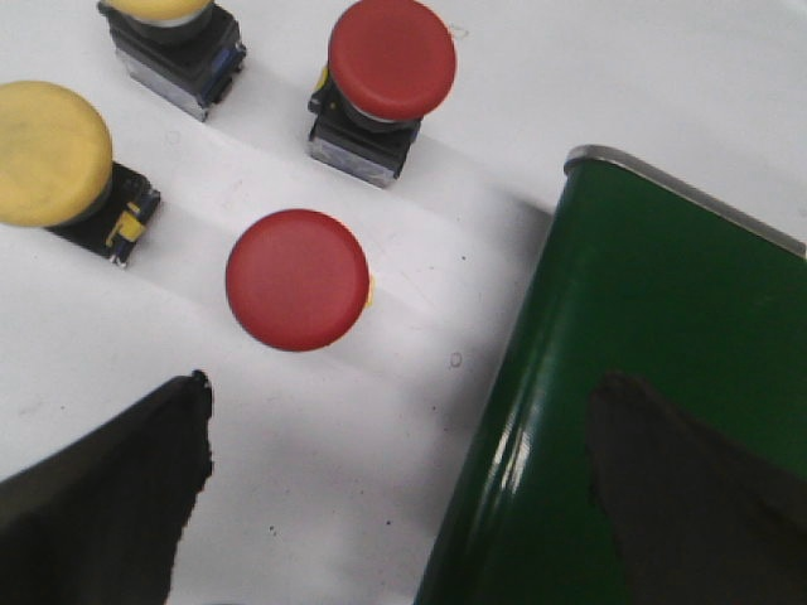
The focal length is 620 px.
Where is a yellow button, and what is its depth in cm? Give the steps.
Location: (54, 135)
Edges: (56, 85), (56, 223)
Size in the image = 223 − 85 = 138 px
Actual size ≈ 3.6 cm
Distance = focal length × actual size ÷ size in the image = 620 × 3.6 ÷ 138 = 16.2 cm
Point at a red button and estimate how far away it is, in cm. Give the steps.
Location: (298, 274)
Edges: (247, 230), (347, 330)
Size in the image = √((347 − 247)² + (330 − 230)²) = 141 px
Actual size ≈ 3.8 cm
Distance = focal length × actual size ÷ size in the image = 620 × 3.8 ÷ 141 = 16.7 cm
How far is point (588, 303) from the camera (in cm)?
18.7
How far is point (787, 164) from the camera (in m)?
0.296
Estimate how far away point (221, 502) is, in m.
0.222
